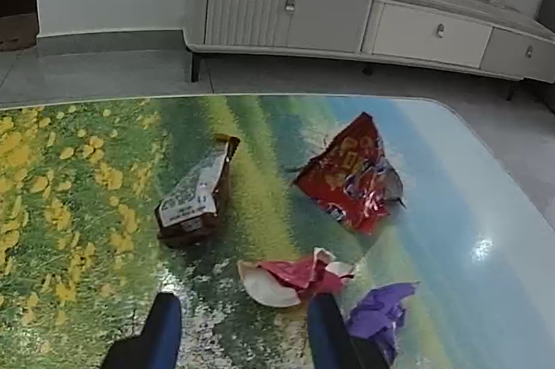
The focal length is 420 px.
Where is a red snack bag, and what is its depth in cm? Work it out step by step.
Position in the image: (351, 175)
Edges: (324, 211), (384, 153)
Span in pixels = √((384 − 324)² + (211 − 153)²) = 83 px
Physical span ≈ 6.3 cm
Distance = focal length × physical span / span in pixels = 420 × 6.3 / 83 = 31.9 cm
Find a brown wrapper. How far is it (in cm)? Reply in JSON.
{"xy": [198, 193], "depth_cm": 27.0}
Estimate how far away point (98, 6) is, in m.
1.474
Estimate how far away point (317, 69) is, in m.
1.629
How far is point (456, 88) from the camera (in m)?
1.728
